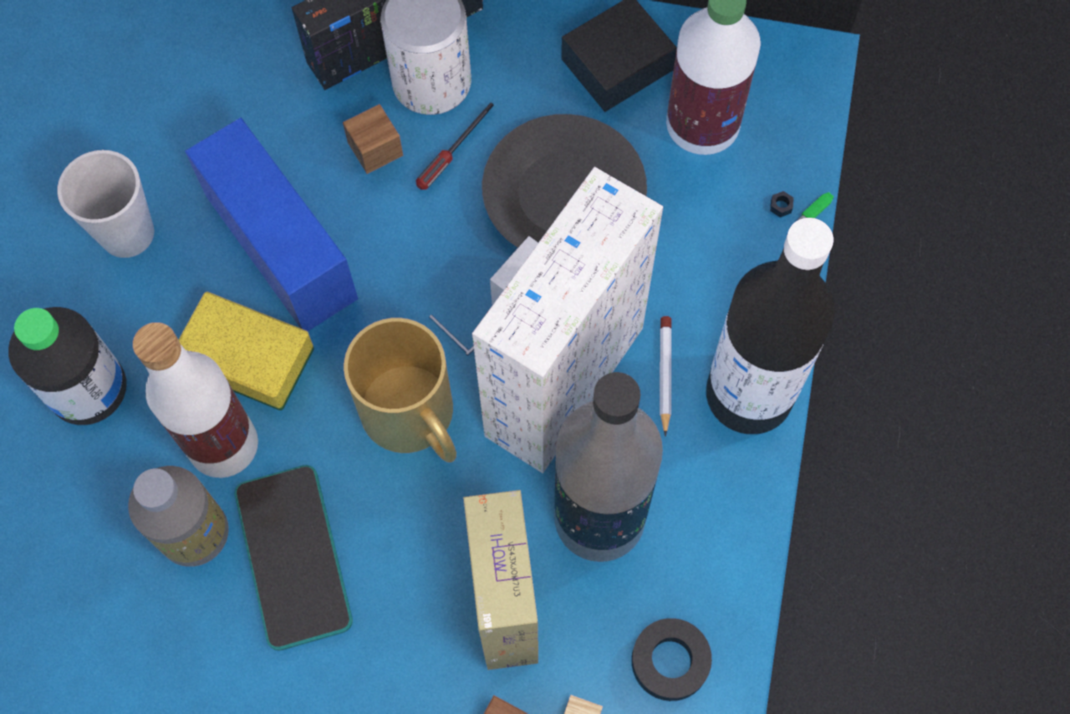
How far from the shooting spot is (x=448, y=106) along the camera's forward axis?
1330mm

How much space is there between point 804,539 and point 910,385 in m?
0.265

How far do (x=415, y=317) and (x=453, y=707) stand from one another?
13.35 inches

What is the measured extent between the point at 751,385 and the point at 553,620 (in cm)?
25.1

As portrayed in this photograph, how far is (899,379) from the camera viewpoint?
76.86 inches

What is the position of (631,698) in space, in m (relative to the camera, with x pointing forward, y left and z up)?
(1.144, -0.077, -0.272)

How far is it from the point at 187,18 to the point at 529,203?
385mm

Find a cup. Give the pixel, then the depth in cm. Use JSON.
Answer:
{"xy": [105, 196], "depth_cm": 127.5}

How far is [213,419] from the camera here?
109.8 cm

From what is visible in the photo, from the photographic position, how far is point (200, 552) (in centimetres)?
115.6

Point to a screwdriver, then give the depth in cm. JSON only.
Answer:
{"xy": [445, 155], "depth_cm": 130.9}

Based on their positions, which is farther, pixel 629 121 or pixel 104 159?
pixel 629 121

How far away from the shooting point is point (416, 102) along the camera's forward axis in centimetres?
131.9

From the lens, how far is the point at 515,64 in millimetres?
1359

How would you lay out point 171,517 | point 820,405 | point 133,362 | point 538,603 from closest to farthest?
point 171,517 < point 538,603 < point 133,362 < point 820,405

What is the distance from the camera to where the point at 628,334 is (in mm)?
1209

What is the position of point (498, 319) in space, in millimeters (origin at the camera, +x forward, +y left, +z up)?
(1011, 26, 26)

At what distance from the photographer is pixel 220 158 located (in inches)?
48.33

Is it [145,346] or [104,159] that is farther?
[104,159]
